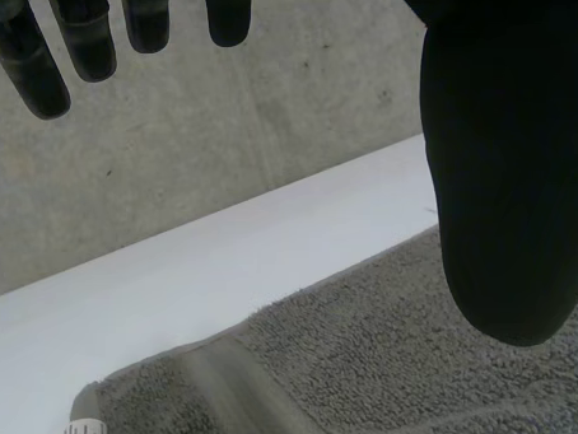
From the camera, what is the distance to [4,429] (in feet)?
1.013

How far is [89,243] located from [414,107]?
0.528 metres

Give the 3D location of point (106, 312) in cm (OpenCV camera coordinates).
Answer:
(-17.3, 9.1, 45.8)

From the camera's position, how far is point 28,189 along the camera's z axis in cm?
60.4

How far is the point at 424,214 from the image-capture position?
0.486m

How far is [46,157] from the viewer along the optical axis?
23.90 inches

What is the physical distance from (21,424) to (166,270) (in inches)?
9.33

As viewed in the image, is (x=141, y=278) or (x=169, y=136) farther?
(x=169, y=136)

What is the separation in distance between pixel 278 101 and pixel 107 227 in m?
0.294

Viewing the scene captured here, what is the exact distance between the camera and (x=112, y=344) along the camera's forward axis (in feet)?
1.290

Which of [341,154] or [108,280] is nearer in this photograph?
[108,280]

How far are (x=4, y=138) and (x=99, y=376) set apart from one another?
0.382 m

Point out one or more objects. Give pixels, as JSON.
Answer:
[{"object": "towel", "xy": [414, 424]}]

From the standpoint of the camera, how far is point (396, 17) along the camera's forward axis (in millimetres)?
764

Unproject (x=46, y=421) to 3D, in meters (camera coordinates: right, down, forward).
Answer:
(-0.157, 0.133, 0.305)

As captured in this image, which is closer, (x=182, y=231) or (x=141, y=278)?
(x=141, y=278)

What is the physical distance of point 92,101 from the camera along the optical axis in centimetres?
61.8

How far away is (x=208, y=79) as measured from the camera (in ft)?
2.198
